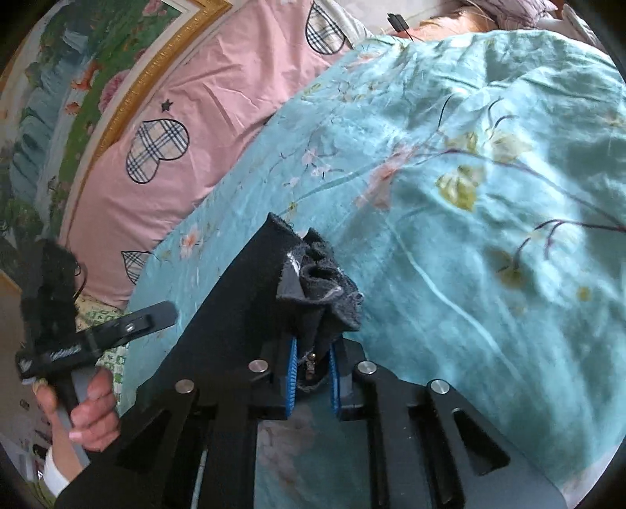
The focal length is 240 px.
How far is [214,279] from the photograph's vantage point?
12.20 inches

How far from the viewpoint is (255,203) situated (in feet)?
1.081

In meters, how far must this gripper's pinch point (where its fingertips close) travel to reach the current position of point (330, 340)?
0.037

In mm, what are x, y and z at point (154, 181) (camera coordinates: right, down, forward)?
(-435, -212, 545)

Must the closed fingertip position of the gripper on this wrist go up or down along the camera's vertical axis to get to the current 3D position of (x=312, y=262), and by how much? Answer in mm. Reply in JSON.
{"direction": "up", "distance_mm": 34}

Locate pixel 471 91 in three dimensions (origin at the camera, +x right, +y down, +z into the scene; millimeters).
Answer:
(137, -141, 133)

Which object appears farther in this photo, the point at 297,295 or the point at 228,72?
the point at 228,72

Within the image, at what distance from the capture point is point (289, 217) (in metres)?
0.236

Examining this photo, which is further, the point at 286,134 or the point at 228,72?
the point at 228,72

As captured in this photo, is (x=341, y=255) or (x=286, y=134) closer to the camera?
(x=341, y=255)

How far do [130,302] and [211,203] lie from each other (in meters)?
0.543

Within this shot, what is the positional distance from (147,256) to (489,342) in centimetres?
84.5

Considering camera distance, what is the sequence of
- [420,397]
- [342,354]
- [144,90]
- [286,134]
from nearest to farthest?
[420,397] < [342,354] < [286,134] < [144,90]

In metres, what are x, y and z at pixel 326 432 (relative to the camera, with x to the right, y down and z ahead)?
(0.008, 0.082, 0.091)

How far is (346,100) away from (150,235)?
65.4 centimetres

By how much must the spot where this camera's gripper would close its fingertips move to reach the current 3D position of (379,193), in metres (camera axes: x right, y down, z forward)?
(0.043, -0.078, 0.018)

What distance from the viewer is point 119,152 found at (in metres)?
0.494

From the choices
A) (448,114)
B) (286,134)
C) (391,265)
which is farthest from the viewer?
(286,134)

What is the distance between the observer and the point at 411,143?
0.157 meters

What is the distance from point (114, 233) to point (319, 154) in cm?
70.7

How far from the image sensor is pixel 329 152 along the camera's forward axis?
24.0cm

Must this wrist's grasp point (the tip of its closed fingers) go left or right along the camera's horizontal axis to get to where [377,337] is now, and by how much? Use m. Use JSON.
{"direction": "right", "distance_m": 0.030}

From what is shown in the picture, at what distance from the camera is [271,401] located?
0.064m

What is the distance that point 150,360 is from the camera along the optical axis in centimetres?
40.5

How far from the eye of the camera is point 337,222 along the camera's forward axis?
17.4 cm

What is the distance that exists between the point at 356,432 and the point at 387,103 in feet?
0.913
